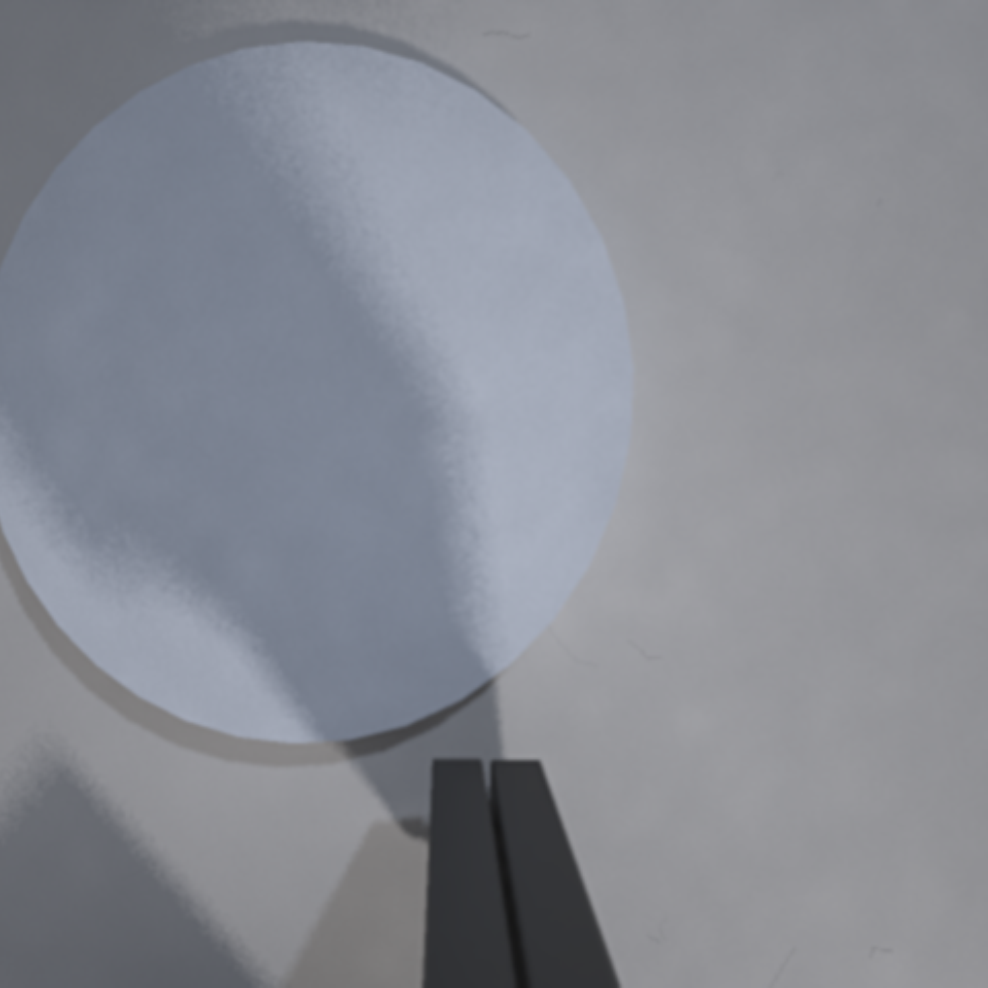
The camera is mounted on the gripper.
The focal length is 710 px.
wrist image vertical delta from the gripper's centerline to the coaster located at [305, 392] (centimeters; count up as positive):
5.6
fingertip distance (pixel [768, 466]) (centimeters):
6.1
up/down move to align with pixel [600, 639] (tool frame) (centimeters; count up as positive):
2.4
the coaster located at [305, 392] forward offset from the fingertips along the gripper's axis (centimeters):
2.2
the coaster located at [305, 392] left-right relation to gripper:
left
